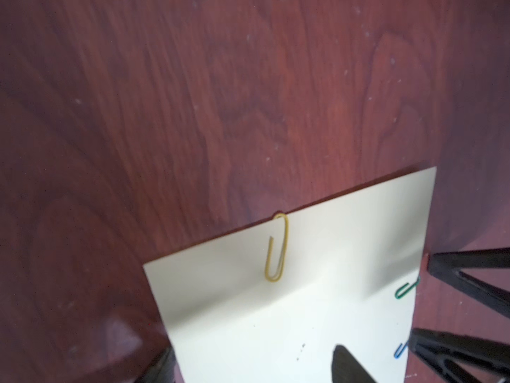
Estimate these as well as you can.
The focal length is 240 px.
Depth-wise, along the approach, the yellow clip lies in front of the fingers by 0.023 meters.
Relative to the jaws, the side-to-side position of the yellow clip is 0.009 meters to the right.
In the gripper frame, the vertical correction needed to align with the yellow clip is 0.017 meters up.
